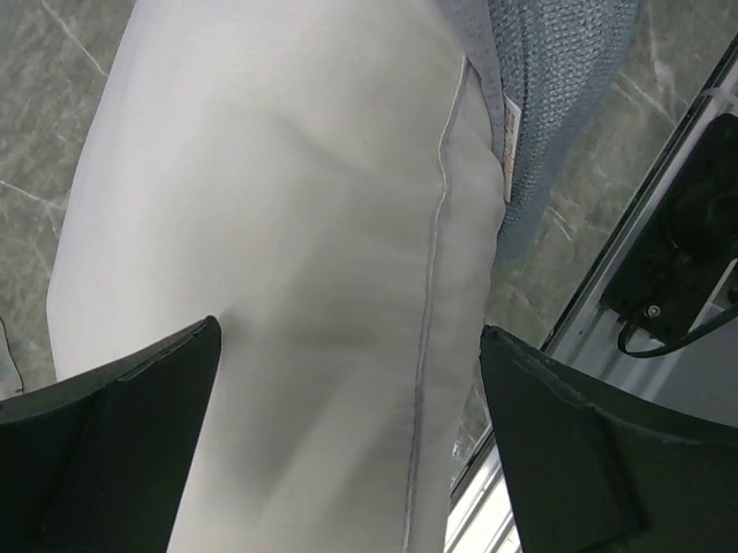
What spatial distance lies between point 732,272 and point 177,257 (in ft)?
1.414

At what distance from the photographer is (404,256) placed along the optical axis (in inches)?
6.13

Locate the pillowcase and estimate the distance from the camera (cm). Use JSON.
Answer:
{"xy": [554, 92], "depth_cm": 18.3}

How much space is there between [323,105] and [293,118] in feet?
0.037

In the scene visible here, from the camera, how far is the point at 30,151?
0.440 m

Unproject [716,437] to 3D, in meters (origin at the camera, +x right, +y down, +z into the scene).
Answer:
(0.047, 0.021, 0.060)

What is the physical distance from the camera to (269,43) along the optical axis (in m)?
0.160

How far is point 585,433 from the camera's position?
0.256ft

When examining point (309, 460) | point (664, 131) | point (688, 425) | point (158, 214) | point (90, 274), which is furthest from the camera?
point (664, 131)

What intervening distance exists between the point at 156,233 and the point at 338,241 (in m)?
0.076

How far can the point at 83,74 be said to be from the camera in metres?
0.445

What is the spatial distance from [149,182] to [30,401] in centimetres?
11.7

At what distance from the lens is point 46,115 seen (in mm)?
443

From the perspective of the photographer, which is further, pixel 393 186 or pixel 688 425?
pixel 393 186

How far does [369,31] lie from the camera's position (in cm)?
15.7

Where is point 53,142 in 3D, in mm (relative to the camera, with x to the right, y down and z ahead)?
(-309, -135, 439)

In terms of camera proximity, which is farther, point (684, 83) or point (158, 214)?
point (684, 83)

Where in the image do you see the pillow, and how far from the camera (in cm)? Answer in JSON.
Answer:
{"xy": [288, 230], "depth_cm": 15.4}

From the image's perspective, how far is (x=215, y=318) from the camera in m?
0.152
